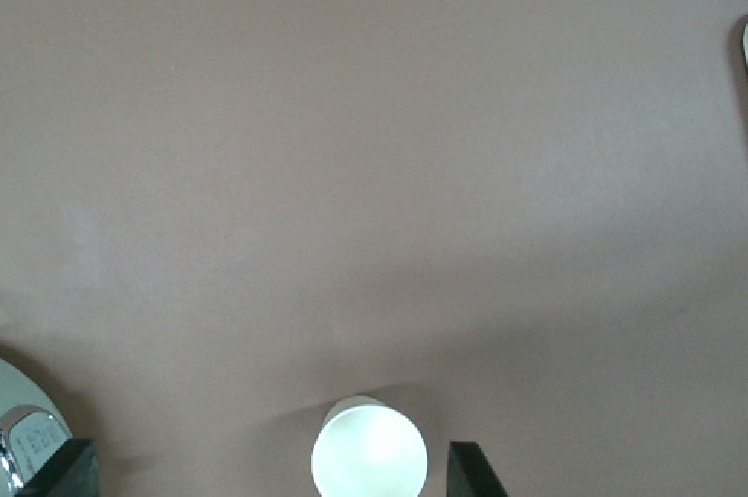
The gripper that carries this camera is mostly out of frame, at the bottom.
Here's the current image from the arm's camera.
From the jaws, how far left or right is the cup at (371, 450)? I need it in centimetres.
Answer: right 5.1 centimeters
How far forward is the cup at (371, 450), measured from the fingertips along where the gripper points? I need it in centimetres.
Answer: approximately 22.4 centimeters
